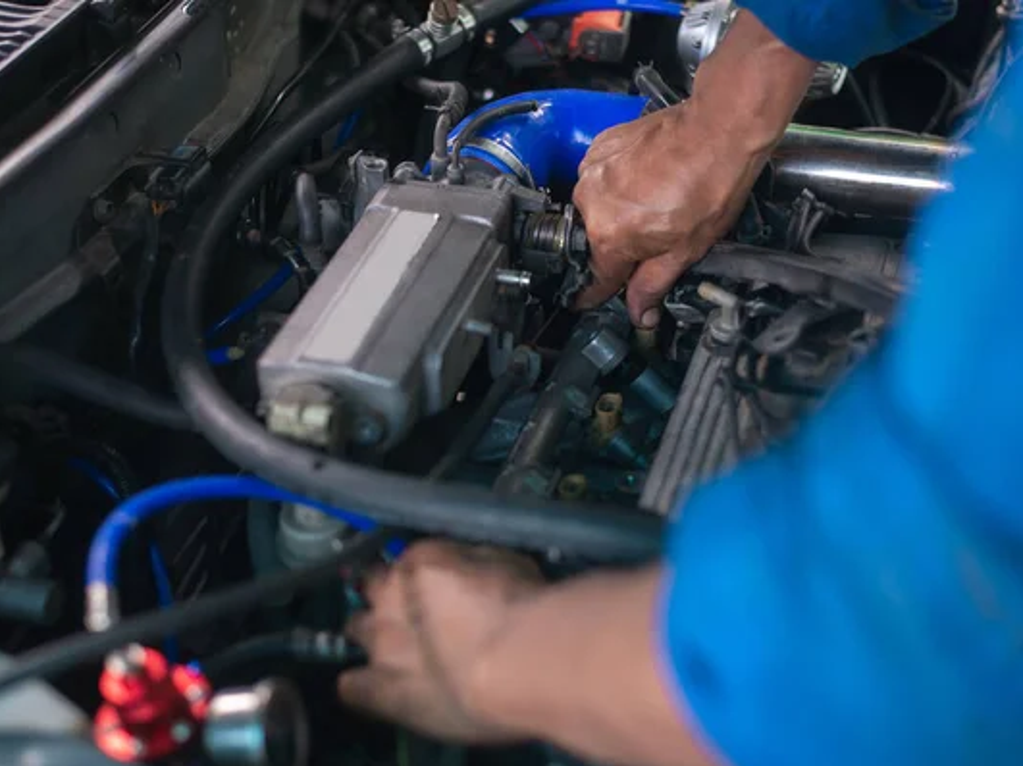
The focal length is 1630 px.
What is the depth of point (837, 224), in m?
1.22
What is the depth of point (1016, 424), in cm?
70.4
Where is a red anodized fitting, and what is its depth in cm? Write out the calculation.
Position in the image: (149, 705)
Endpoints: (103, 751), (187, 666)
Size in the image = √((187 − 103)² + (751 − 666)²) = 120 px
Physical size ≈ 6.4 cm
Depth = focal length × physical size / size in the image = 1630 × 6.4 / 120 = 86.9 cm
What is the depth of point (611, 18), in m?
1.47
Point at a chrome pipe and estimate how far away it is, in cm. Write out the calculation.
Position in the image: (862, 170)
Endpoints: (771, 164), (946, 174)
Size in the image = √((946 − 771)² + (174 − 164)²) = 175 px
Physical size ≈ 12.9 cm
Depth = focal length × physical size / size in the image = 1630 × 12.9 / 175 = 120.2 cm
